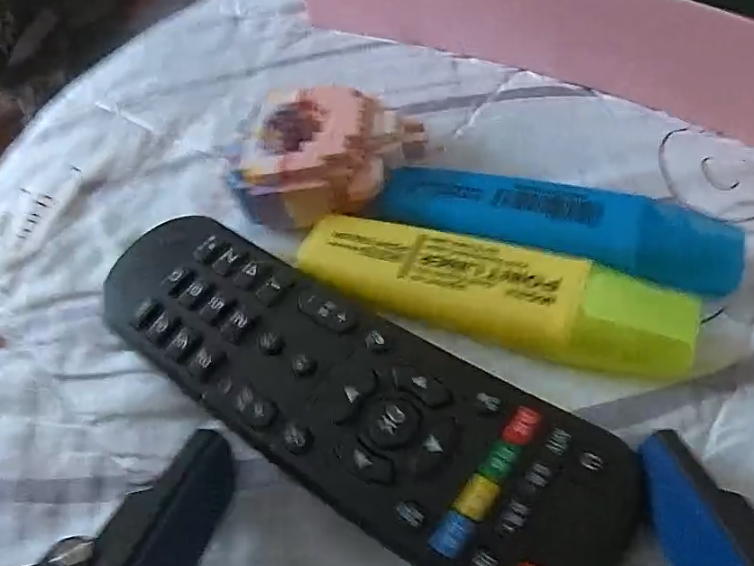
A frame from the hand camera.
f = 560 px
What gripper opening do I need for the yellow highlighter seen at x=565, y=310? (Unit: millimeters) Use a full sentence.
A grasp on the yellow highlighter seen at x=565, y=310 requires a jaw opening of about 24 mm.

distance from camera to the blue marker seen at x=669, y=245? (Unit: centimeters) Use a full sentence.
In this image, the depth of the blue marker seen at x=669, y=245 is roughly 12.6 cm.

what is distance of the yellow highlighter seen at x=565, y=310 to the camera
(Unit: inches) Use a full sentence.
The yellow highlighter seen at x=565, y=310 is at a depth of 4.7 in.

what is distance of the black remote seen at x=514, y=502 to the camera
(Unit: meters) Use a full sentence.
The distance from the camera to the black remote seen at x=514, y=502 is 0.097 m.

